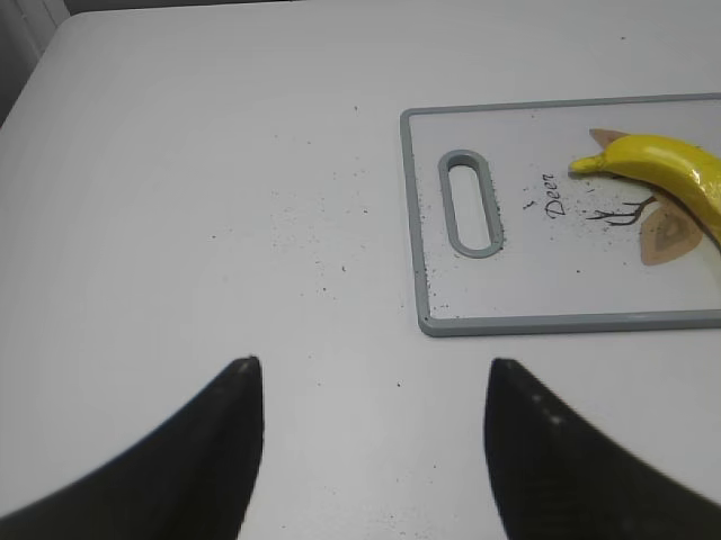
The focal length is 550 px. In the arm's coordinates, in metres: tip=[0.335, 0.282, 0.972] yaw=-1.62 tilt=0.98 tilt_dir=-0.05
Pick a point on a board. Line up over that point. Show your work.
Board: at (518, 282)
Spot straight below the gripper: below the picture
Offset right in the picture: about 0.105 m
Offset up in the picture: about 0.165 m
Picture right, in the arm's axes = (cos(yaw), sin(yaw)) = (cos(-1.62), sin(-1.62)) = (-0.049, -0.999)
Picture up, in the arm's axes = (-sin(yaw), cos(yaw)) = (0.999, -0.049)
Move = offset right * picture right + offset up * picture up = 0.105 * (-0.049, -0.999) + 0.165 * (0.999, -0.049) = (0.160, -0.113) m
New position = tip + move = (0.335, 0.282) + (0.160, -0.113) = (0.495, 0.169) m
Distance to move = sqrt(0.160^2 + (-0.113)^2) = 0.196 m
Lined up before moving (within 0.02 m)? 0.196 >= 0.02, so no
